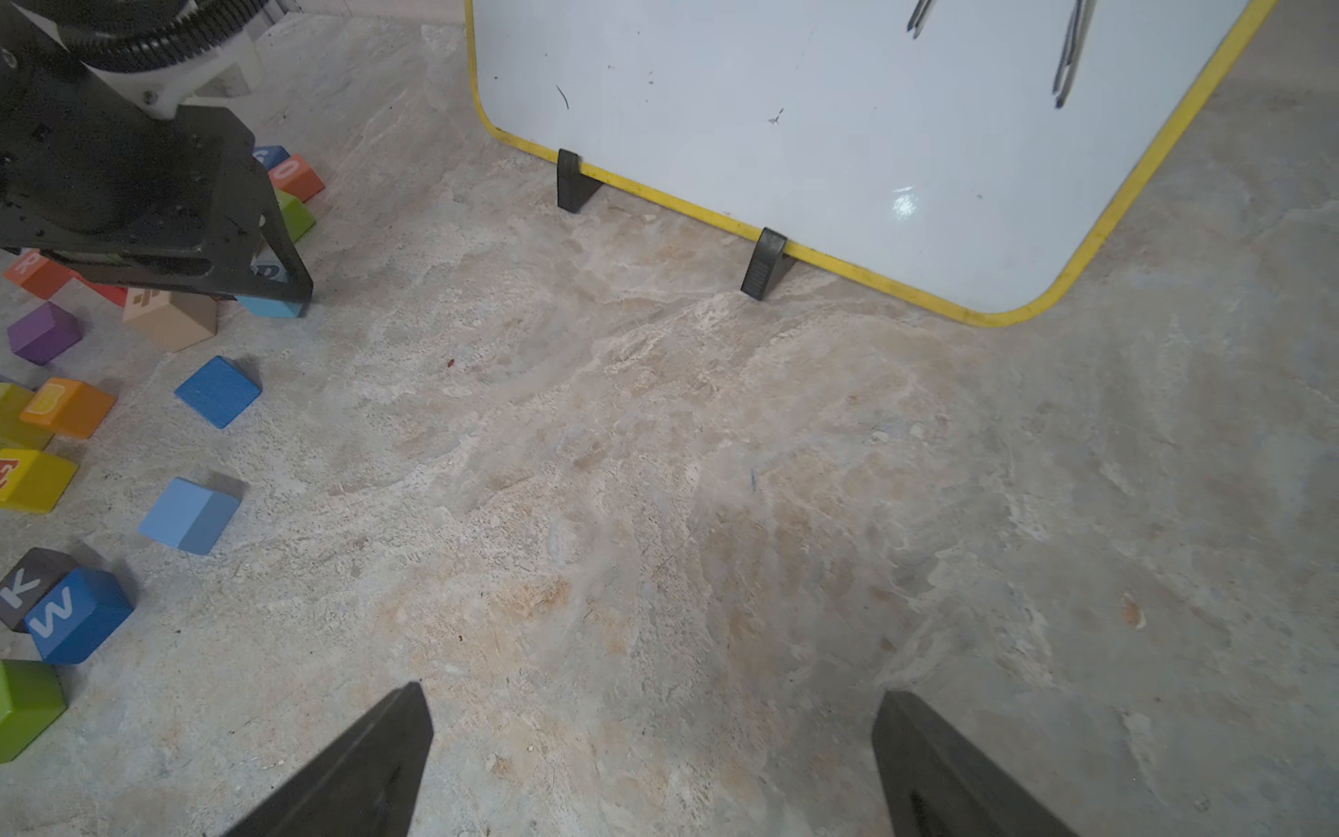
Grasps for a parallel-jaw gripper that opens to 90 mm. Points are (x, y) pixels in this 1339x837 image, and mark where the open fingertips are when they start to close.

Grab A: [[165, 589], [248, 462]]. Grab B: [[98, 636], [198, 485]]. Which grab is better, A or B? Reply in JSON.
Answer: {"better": "A", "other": "blocked"}

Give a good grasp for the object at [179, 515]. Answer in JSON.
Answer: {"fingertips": [[197, 458], [209, 587]]}

